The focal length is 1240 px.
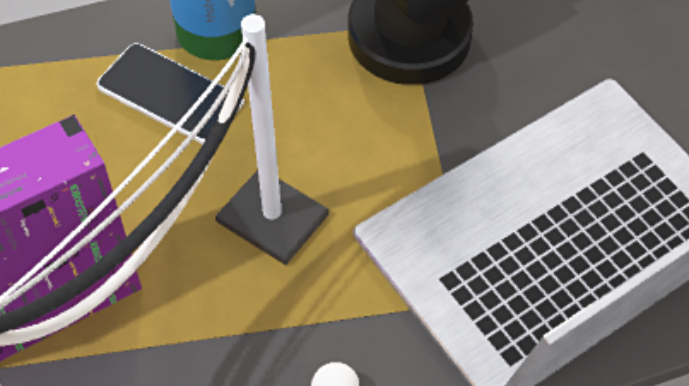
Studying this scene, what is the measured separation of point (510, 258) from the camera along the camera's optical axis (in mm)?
1192

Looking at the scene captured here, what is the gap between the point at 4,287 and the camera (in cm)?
106.8

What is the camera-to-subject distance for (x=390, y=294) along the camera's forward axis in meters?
1.187

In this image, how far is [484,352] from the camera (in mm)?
1140

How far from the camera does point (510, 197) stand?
1230 mm

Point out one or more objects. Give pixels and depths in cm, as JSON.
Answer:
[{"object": "laptop", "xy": [561, 238], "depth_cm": 120.3}, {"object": "phone", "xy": [161, 89], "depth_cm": 130.9}]

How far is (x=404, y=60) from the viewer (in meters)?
1.295

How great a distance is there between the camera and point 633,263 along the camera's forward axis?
1.189 meters

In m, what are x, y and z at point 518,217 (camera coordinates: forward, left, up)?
(1.218, -0.173, -0.025)

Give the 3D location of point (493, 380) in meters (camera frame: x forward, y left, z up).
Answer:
(1.125, -0.136, -0.171)

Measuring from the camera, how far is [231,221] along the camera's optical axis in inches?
47.81
